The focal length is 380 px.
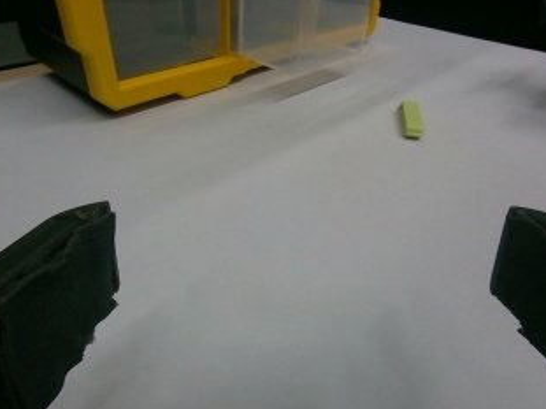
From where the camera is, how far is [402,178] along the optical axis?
0.846ft

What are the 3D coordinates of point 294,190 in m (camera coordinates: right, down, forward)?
(0.013, -0.009, 0.238)

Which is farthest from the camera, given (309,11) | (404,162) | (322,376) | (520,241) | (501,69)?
(501,69)

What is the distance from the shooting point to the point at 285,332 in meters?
0.158

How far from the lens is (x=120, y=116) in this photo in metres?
0.302

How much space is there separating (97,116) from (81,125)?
1.7 centimetres

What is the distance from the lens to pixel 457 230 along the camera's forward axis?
21.8 cm

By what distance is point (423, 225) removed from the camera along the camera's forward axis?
0.220m

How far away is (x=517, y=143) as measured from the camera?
1.023 feet

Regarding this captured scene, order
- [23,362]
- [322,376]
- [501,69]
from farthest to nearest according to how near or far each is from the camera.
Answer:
[501,69]
[322,376]
[23,362]

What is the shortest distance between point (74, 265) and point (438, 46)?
0.583 m

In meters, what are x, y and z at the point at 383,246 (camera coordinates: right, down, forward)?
(0.059, 0.022, 0.204)

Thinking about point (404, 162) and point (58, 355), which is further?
point (404, 162)

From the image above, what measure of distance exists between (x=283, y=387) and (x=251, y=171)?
0.144 meters

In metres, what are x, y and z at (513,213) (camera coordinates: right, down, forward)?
(0.053, 0.002, 0.085)

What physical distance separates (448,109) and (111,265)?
35.1cm

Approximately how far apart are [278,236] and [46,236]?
13.9 centimetres

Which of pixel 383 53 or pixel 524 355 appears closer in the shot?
pixel 524 355

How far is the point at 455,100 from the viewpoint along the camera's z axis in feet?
1.231

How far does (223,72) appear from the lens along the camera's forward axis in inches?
14.03

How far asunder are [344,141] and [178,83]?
0.151m

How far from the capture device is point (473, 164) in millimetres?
280

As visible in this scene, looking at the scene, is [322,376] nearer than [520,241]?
No
